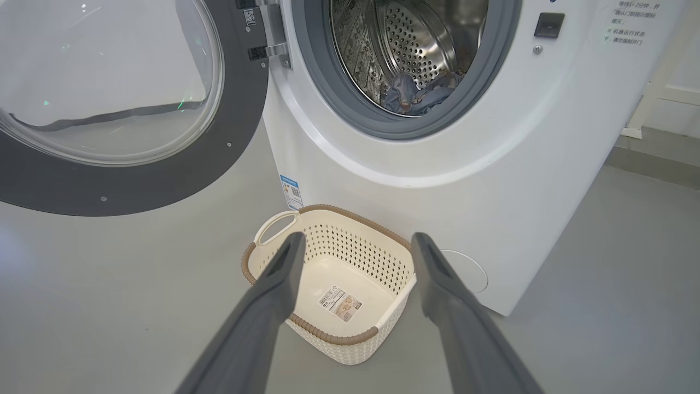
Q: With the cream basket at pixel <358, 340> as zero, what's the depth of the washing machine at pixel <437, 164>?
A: approximately 7.2 centimeters
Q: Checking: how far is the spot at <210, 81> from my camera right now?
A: approximately 38.8 centimeters
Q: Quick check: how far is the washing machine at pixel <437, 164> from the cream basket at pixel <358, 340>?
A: approximately 25.6 centimeters
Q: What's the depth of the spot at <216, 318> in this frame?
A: approximately 50.7 centimeters
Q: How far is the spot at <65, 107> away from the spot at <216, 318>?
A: approximately 40.1 centimeters
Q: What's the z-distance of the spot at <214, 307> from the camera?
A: approximately 52.6 centimeters
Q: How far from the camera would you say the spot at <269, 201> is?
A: approximately 78.2 centimeters
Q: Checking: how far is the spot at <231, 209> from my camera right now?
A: approximately 76.2 centimeters
